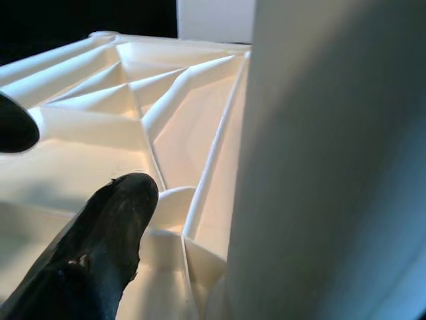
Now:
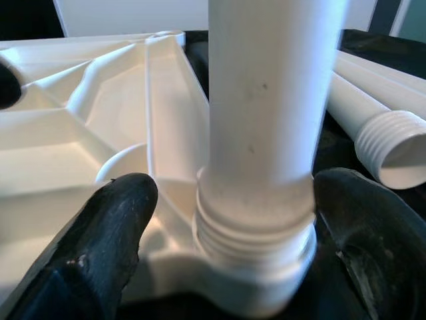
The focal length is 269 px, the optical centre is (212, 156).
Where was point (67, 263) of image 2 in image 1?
on the gripper
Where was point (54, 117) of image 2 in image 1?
[123, 130]
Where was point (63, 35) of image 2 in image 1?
[176, 35]
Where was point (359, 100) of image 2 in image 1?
out of view
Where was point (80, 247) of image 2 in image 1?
on the gripper
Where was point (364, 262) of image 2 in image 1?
on the gripper
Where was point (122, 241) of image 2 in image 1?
on the gripper
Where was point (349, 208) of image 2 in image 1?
out of view
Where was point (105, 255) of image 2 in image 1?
on the gripper
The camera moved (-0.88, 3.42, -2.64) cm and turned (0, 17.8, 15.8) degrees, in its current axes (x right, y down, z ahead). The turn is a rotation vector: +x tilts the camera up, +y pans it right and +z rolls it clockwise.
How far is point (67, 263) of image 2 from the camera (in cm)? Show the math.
In image 1: it moves with the camera, so can't triangulate
Depth ≈ 5.6 cm
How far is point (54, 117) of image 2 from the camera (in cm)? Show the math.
In image 1: (123, 130)
Lens distortion: small
Corrected for the turn = (123, 130) rotated by (0, -17.8, -15.8) degrees = (12, 168)
Parallax in y = 168 - 117 = 51 px
Pixels from centre = 168 - 156 = 12 px
Depth = (focal length * move down - pixels from centre * move ahead) / parallax = (269 * 3.42 - 12 * (-2.64)) / 51 = (919.98 - (-31.68)) / 51 = 951.66 / 51 = 18.7 cm
